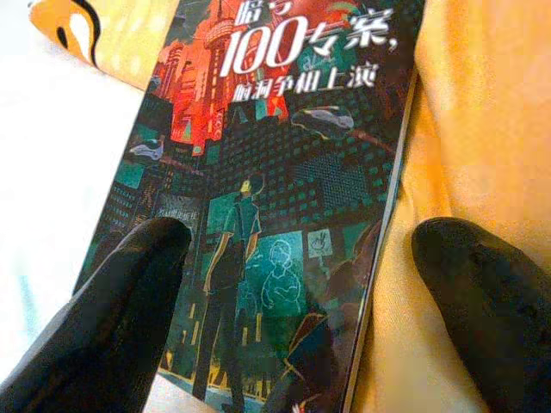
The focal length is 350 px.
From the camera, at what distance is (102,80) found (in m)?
0.239

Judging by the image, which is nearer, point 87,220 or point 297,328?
point 297,328

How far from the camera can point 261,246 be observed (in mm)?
120

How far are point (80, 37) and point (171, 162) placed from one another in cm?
15.8

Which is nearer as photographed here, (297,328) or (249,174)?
(297,328)

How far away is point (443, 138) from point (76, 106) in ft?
0.765

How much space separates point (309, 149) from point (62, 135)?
187 millimetres

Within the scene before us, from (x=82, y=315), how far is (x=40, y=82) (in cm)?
27.8

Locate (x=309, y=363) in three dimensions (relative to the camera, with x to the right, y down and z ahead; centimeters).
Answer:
(1.0, 4.5, 10.0)

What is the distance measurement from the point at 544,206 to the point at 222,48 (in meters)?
0.139

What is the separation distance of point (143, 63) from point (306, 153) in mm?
140

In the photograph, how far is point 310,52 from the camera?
0.427 feet

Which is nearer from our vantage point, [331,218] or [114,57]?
[331,218]

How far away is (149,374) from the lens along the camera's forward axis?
7.4 centimetres

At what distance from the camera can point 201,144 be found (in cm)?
15.5

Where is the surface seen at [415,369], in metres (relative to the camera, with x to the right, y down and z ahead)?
(0.037, 0.043, 0.091)

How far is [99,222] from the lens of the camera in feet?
0.571

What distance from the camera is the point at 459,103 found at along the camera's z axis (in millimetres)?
102

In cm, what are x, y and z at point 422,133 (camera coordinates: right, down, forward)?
(4.8, -2.3, 11.3)

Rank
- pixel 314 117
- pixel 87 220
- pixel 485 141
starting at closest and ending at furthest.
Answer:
pixel 485 141 < pixel 314 117 < pixel 87 220

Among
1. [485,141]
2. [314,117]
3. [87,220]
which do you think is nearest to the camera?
[485,141]

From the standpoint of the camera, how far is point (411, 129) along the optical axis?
4.49 inches

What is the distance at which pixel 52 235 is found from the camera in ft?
0.630
